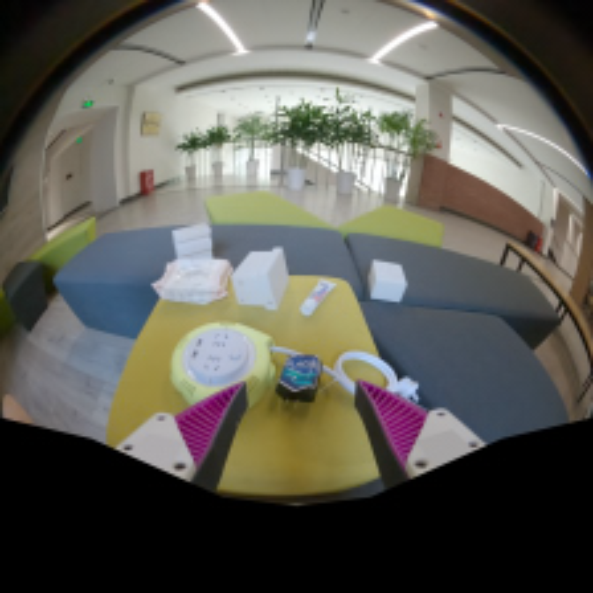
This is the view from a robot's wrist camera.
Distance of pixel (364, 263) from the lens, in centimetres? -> 69.2 centimetres
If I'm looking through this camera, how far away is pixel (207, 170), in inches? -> 207.4 inches
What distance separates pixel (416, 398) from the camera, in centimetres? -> 30.0 centimetres
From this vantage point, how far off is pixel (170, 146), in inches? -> 173.3 inches
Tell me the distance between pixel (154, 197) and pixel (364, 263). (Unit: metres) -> 4.612 metres
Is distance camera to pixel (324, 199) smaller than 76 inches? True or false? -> False
